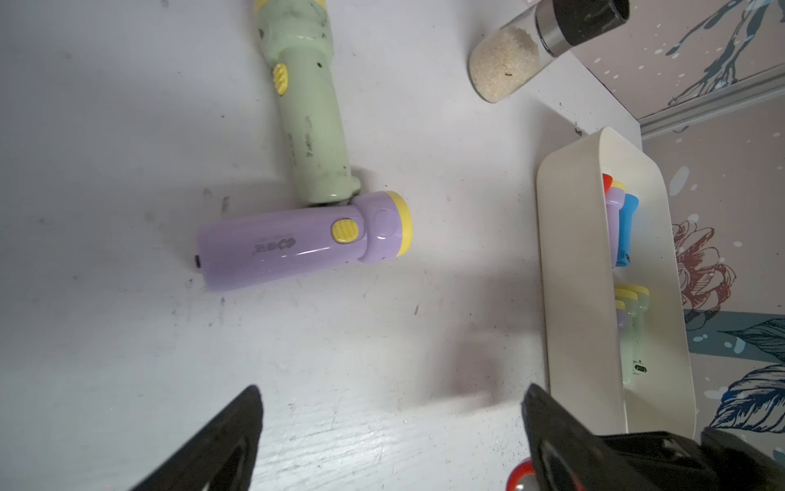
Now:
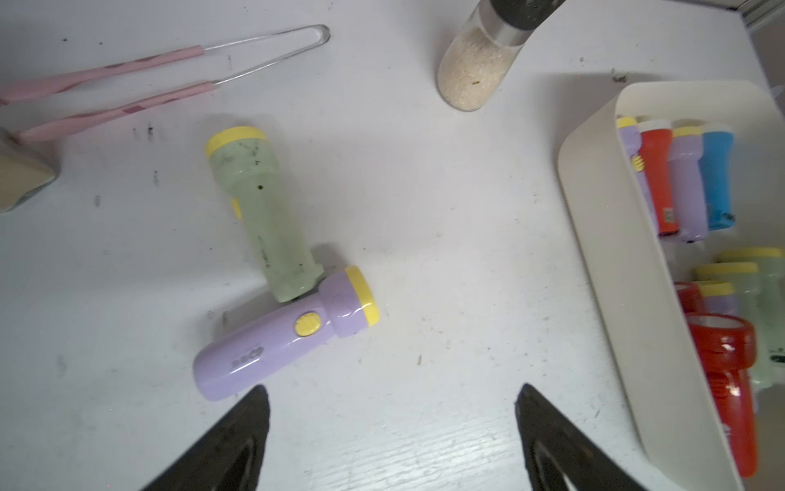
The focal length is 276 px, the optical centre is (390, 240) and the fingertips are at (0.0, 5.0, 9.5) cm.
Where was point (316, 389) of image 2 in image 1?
[316, 316]
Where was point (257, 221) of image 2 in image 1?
[308, 99]
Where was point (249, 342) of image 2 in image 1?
[280, 229]
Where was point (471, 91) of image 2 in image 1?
[500, 81]
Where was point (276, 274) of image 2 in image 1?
[318, 167]
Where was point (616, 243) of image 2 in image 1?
[577, 248]
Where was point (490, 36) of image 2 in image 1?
[538, 35]
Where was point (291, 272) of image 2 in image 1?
[335, 171]
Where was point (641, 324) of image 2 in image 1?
[582, 318]
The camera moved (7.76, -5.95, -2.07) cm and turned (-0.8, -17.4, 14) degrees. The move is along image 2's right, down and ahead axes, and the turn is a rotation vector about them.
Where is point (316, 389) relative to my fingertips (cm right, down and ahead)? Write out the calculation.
Match in image 1: (316, 316)
Lens distortion: small
Without the rotation = (316, 316) rotated by (0.8, 17.4, -14) degrees = (420, 315)
Parallax in x = 420 - 316 = 104 px
Pixels from centre = 420 - 390 = 30 px
Depth = (focal length · move right - pixels from centre · move ahead) / parallax = (276 · 7.76 - 30 · (-2.07)) / 104 = (2141.76 - (-62.1)) / 104 = 2203.86 / 104 = 21.2 cm
Right of the camera ≈ -5.7 cm
Down from the camera ≈ 10.8 cm
From the fingertips = (right, down, depth) - fingertips = (-5.7, 10.8, 21.2) - (0.0, 5.0, 9.5) = (-5.7, 5.8, 11.7) cm
Is that point where the fingertips would close? no
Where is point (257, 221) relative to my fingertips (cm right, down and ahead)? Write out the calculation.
Match in image 1: (308, 99)
Lens distortion: small
Without the rotation = (308, 99) rotated by (0.8, 17.4, -14) degrees = (363, 115)
Parallax in x = 363 - 257 = 106 px
Pixels from centre = 363 - 390 = -27 px
Depth = (focal length · move right - pixels from centre · move ahead) / parallax = (276 · 7.76 - (-27) · (-2.07)) / 106 = (2141.76 - 55.89) / 106 = 2085.87 / 106 = 19.7 cm
Right of the camera = (x - centre x) · depth / focal length = (257 - 390) · 19.7 / 276 = -9.5 cm
Down from the camera = (y - centre y) · depth / focal length = (221 - 240) · 19.7 / 276 = -1.4 cm
From the fingertips = (right, down, depth) - fingertips = (-9.5, -1.4, 19.7) - (0.0, 5.0, 9.5) = (-9.5, -6.4, 10.2) cm
Is that point where the fingertips would close? no
